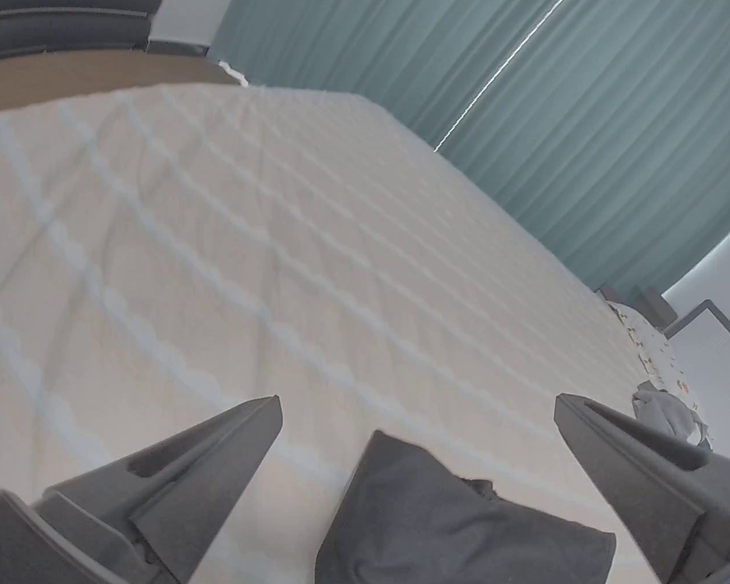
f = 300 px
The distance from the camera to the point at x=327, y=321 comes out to 28.2 cm.
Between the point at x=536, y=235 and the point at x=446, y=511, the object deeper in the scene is the point at x=536, y=235.
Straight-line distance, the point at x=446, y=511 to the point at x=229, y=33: 236.0 cm.
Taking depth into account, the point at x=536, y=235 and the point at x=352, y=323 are 156.9 cm apart.
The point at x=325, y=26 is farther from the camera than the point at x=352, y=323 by 96.0 cm.
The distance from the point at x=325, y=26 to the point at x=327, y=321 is 175.7 cm.
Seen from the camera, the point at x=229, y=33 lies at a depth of 143.1 cm.
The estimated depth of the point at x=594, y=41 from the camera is 84.2 cm.
